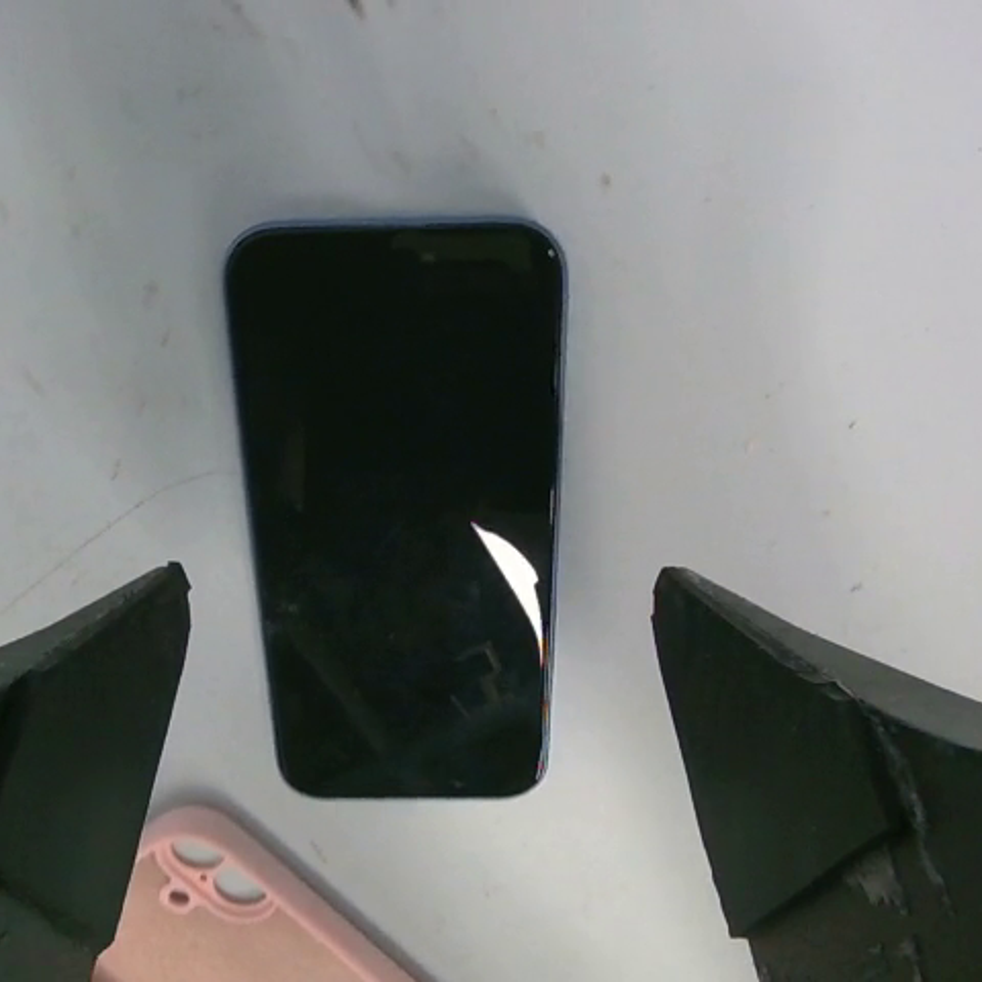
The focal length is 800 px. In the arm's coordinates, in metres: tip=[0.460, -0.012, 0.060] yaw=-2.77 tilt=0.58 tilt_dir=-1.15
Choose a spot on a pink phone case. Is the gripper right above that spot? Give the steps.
Pink phone case: pixel (215, 911)
Where the gripper would land: (427, 519)
Gap right in the picture ≈ -0.063 m
Gap up in the picture ≈ -0.126 m
Picture right, in the arm's axes = (cos(yaw), sin(yaw)) = (cos(-2.77), sin(-2.77)) = (-0.932, -0.363)
Picture up, in the arm's axes = (-sin(yaw), cos(yaw)) = (0.363, -0.932)
Move = gap right · picture right + gap up · picture up = -0.063 · (-0.932, -0.363) + (-0.126) · (0.363, -0.932) = (0.013, 0.140) m
Target = tip + move = (0.460, -0.012) + (0.013, 0.140) = (0.473, 0.128) m
Length of the move = √(0.013² + 0.140²) = 0.141 m
Lined up (within 0.02 m)? 0.141 ≥ 0.02, so no
